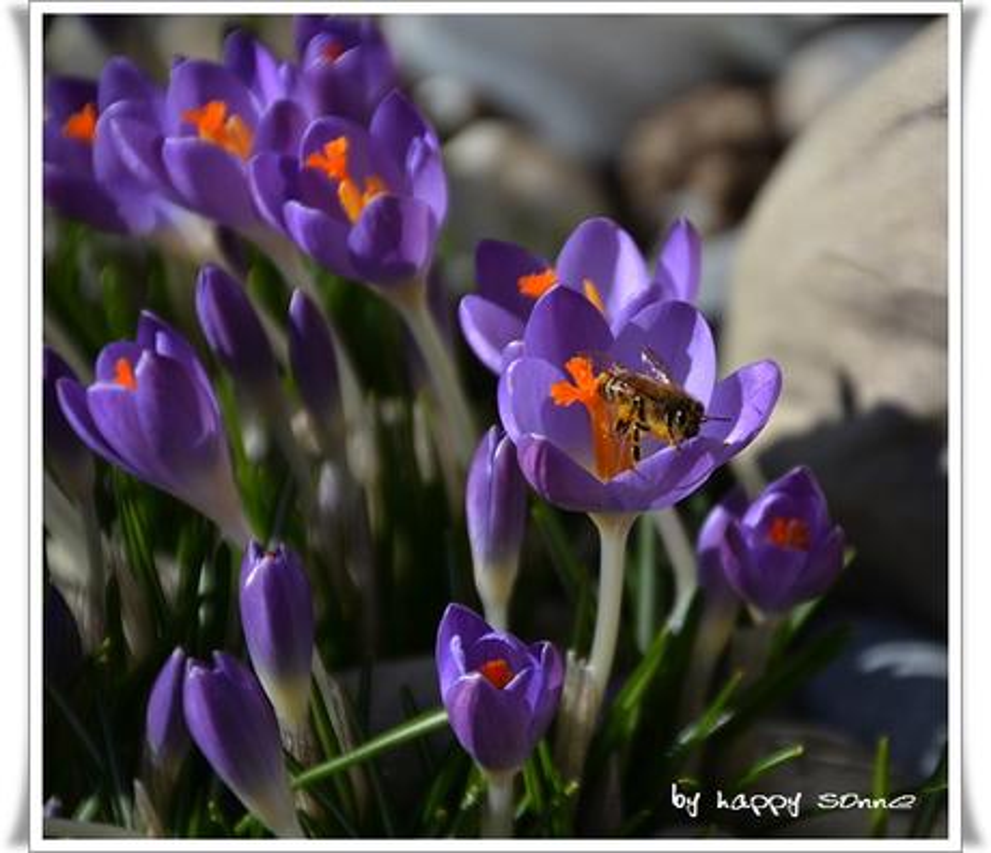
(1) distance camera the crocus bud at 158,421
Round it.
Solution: approximately 0.38 metres
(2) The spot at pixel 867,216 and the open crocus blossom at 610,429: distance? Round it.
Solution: approximately 0.15 metres
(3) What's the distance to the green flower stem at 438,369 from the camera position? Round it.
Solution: approximately 0.43 metres
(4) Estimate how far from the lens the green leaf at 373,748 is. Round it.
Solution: approximately 0.40 metres
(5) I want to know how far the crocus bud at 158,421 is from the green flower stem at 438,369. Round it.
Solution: approximately 0.06 metres
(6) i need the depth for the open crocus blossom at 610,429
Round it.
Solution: approximately 0.37 metres
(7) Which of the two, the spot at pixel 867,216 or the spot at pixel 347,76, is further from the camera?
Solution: the spot at pixel 867,216
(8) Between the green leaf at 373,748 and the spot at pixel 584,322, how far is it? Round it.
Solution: approximately 0.08 metres
